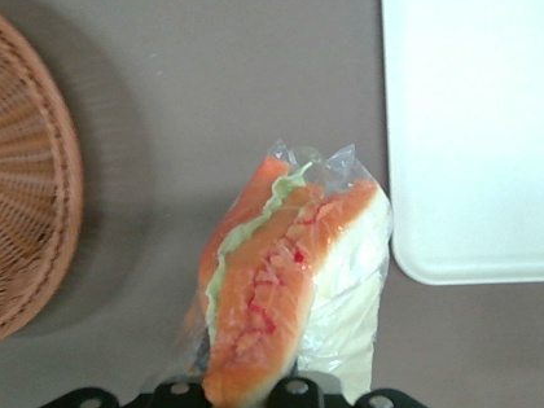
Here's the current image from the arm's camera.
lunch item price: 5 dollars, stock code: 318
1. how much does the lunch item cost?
5 dollars
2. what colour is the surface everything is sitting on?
it's grey.
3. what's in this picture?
a sandwich in clear plastic wrap held at a gripper, with part of a woven basket on the left and a white tray on the right.
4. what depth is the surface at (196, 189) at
~412 millimeters
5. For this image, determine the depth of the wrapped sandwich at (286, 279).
~140 millimeters
